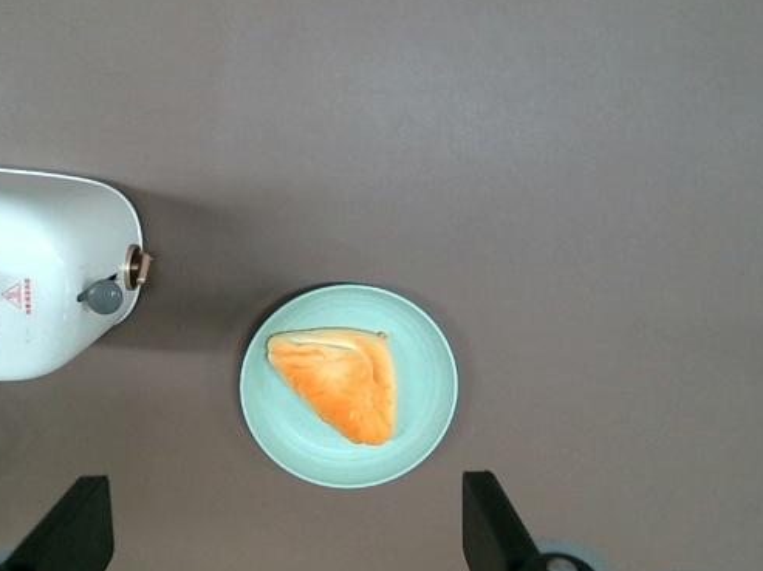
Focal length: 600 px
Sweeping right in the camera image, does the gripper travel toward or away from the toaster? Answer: Away from
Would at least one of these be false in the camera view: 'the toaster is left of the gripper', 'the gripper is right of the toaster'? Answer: No
